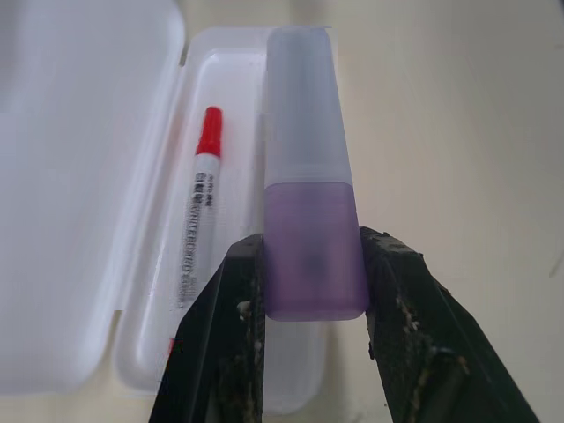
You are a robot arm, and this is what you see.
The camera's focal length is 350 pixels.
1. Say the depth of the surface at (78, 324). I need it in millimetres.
166 mm
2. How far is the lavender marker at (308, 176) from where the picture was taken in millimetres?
101 mm
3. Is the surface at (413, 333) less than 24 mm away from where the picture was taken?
No
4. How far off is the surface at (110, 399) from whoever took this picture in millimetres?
155 mm
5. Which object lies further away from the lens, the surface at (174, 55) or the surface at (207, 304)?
The surface at (174, 55)
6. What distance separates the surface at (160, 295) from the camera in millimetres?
168 mm
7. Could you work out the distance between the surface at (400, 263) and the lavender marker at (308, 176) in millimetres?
38 mm
